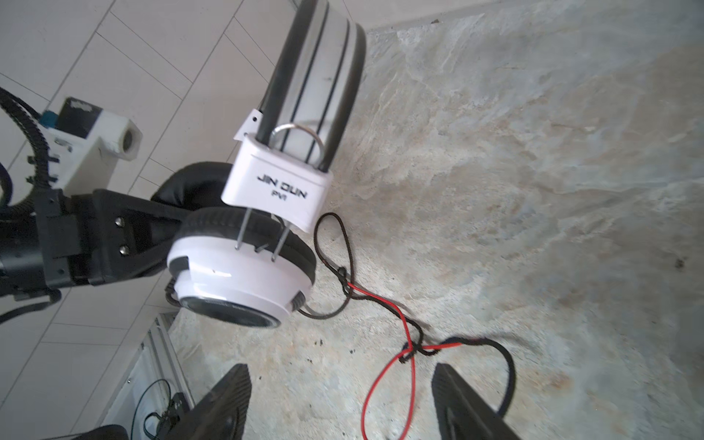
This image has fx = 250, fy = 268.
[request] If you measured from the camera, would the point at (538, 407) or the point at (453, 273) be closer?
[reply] The point at (538, 407).
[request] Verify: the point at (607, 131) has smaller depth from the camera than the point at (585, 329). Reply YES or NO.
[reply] NO.
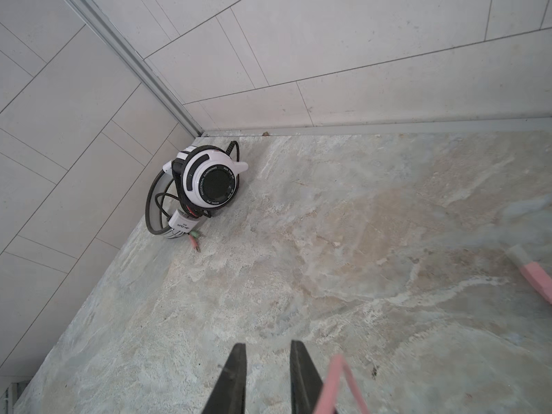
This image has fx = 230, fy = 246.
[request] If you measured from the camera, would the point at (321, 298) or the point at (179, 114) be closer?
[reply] The point at (321, 298).
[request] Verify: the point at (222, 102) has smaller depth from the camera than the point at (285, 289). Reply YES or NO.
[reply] NO.
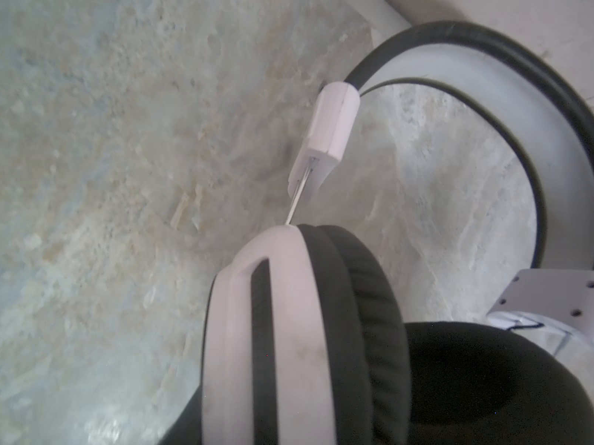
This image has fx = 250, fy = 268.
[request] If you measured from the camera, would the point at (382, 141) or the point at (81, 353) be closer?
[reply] The point at (81, 353).
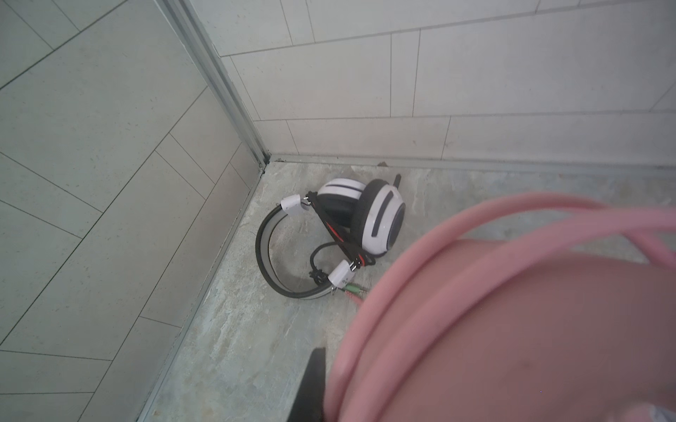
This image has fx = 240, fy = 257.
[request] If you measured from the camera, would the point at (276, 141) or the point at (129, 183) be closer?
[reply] The point at (129, 183).
